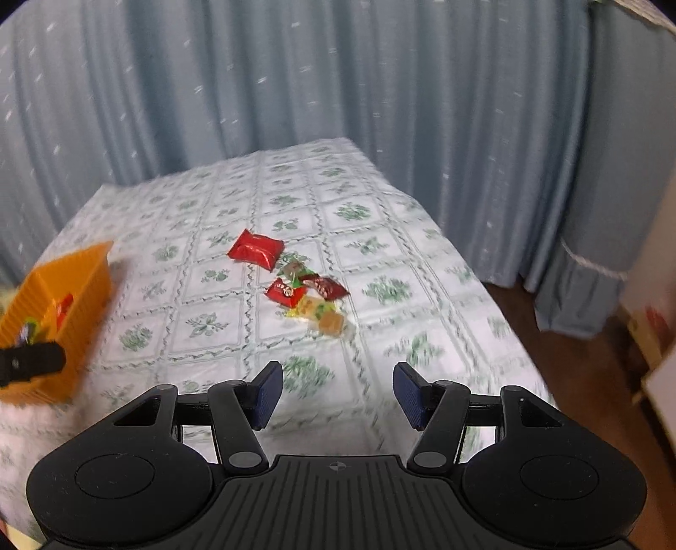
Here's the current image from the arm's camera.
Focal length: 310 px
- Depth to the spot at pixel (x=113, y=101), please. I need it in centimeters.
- ~61.8 cm.
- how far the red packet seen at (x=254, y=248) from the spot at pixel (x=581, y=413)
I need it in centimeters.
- ~127.5 cm.
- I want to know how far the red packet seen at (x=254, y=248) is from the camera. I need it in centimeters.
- ~39.3 cm.
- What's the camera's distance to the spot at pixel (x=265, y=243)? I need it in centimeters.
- ~39.7 cm.
